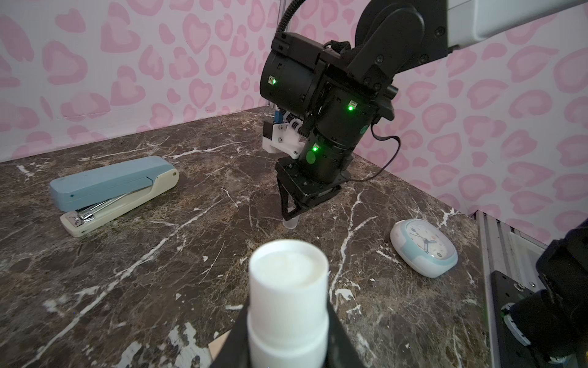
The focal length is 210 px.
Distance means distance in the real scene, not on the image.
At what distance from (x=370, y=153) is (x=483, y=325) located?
1.531 ft

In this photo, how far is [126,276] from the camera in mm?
248

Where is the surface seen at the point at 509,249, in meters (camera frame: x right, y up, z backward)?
(0.486, -0.134, -0.447)

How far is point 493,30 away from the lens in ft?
0.486

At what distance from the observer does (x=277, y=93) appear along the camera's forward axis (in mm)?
223

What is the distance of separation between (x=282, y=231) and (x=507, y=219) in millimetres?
591

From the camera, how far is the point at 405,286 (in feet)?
1.051

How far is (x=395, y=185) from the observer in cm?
54.1

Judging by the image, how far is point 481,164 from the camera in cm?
51.2

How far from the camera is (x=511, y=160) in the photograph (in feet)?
1.571

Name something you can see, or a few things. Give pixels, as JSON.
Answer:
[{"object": "uncapped white glue stick", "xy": [288, 293]}]

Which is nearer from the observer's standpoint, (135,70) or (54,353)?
(54,353)

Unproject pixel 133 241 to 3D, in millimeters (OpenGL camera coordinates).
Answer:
(-207, -74, -280)

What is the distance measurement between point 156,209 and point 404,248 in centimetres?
41.2

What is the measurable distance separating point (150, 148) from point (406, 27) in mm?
472

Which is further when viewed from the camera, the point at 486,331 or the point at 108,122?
the point at 108,122

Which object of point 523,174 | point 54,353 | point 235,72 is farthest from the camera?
point 235,72

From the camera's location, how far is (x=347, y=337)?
0.065 metres
